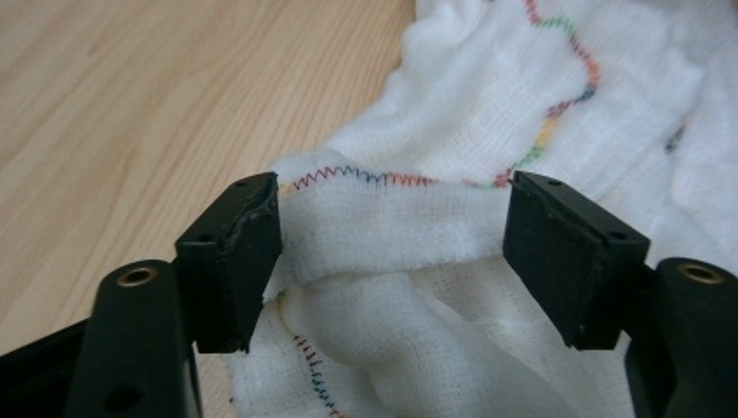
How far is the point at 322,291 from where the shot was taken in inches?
3.81

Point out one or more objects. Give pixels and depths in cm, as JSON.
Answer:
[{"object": "cloth", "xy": [392, 223], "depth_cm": 9.7}]

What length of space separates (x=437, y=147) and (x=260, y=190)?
0.056 m

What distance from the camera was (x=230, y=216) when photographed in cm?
7.7

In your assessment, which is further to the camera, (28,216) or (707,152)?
(28,216)

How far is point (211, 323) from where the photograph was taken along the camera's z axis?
7.2 centimetres

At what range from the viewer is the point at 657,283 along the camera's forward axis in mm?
65

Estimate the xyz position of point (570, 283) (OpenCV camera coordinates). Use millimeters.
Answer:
(40, 15, 75)

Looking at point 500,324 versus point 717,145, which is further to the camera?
point 717,145

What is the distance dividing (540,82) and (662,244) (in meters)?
0.062

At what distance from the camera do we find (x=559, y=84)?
129 mm

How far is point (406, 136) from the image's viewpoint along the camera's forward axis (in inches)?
4.65

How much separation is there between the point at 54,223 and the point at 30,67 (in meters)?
0.102

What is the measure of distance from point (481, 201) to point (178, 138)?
0.434ft

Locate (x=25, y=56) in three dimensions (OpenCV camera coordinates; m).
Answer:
(-0.182, -0.081, 0.199)

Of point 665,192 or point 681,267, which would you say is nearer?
point 681,267

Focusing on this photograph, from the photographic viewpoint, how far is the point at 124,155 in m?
0.164

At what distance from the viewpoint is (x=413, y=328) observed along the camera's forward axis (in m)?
0.091
